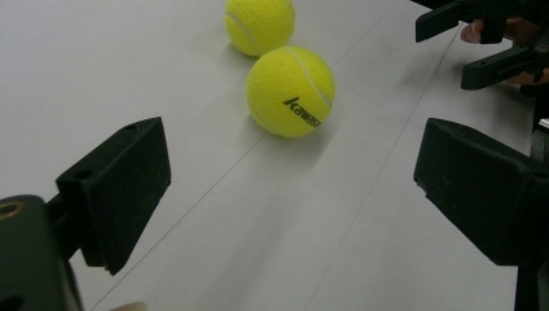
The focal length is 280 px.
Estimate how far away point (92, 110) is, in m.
0.216
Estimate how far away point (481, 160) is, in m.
0.070
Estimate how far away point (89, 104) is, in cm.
21.9
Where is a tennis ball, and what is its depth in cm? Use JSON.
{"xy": [290, 86], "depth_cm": 18.2}
